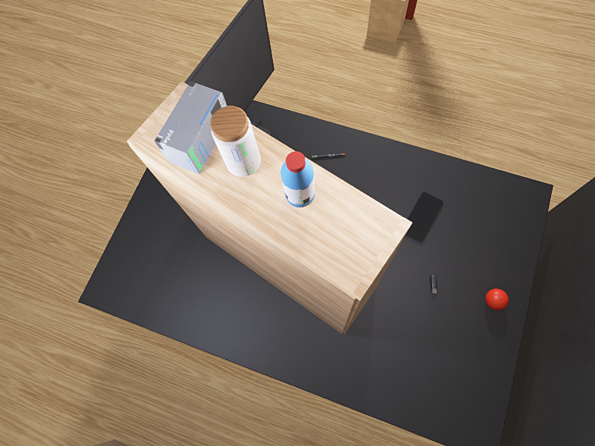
what depth is the spot at pixel (213, 400) at
No need to be exact. Roughly 204 cm.
From the phone at (423, 215), how far is the bottle at (297, 180)? No need to be exact. Roughly 80 cm.
How much distance separates the camera from the jar at (236, 140)? No need to be exact. Roughly 70 cm.
Is the box at (190, 128) out past 100 cm from the camera? (Y/N) N.
Distance from the spot at pixel (410, 230) to the spot at pixel (317, 271)? No need to be exact. Roughly 70 cm.
depth of the bottle at (297, 180)
No need to be exact. Roughly 70 cm.
Given the phone at (423, 215) and the spot at pixel (349, 250), return the one closer to the camera. The spot at pixel (349, 250).
